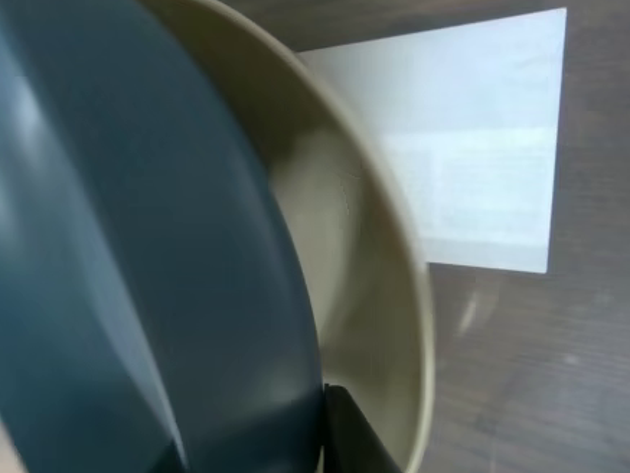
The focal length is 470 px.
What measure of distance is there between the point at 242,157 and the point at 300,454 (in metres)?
0.05

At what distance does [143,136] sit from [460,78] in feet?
0.36

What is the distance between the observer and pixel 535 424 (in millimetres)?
167

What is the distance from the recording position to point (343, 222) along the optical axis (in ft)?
0.58

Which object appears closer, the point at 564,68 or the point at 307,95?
the point at 564,68

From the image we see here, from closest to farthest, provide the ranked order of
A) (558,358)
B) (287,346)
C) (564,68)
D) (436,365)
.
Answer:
(287,346), (564,68), (558,358), (436,365)

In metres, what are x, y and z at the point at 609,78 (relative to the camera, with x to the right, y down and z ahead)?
(0.076, -0.041, 0.131)

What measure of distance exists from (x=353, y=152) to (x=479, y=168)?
41 mm

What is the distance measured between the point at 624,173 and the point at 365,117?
76mm

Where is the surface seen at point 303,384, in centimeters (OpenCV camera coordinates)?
(-0.2, 2.6, 8.1)

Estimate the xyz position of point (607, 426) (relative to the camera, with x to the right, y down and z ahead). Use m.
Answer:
(0.091, 0.060, 0.156)

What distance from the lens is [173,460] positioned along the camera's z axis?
0.06m

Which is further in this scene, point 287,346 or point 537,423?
point 537,423

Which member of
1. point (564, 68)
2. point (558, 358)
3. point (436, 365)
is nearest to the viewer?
point (564, 68)

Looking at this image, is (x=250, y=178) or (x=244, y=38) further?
(x=244, y=38)

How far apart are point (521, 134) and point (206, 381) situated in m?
0.12

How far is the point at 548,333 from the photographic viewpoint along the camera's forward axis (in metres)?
0.16

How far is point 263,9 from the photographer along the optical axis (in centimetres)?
16.9

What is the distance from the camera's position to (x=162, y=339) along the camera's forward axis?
64 millimetres

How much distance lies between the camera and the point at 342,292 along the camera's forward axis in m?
0.18

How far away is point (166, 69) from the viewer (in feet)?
0.25

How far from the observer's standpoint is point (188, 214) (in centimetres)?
7.1
